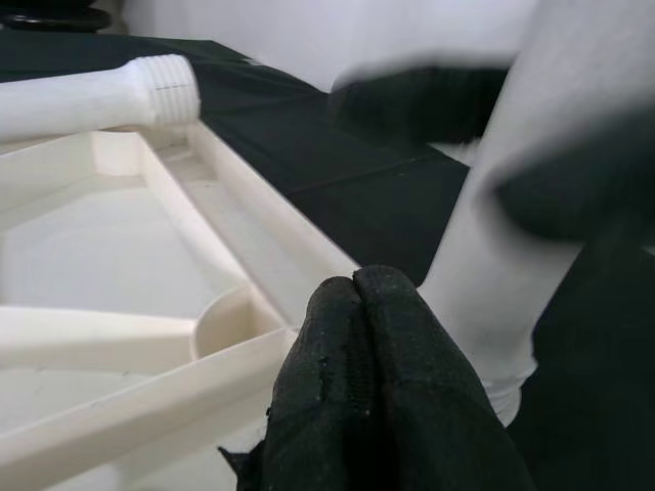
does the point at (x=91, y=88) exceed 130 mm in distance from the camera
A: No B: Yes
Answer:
B
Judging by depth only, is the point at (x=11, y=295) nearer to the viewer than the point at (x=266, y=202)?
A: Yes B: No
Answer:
A
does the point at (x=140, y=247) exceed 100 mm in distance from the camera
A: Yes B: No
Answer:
A
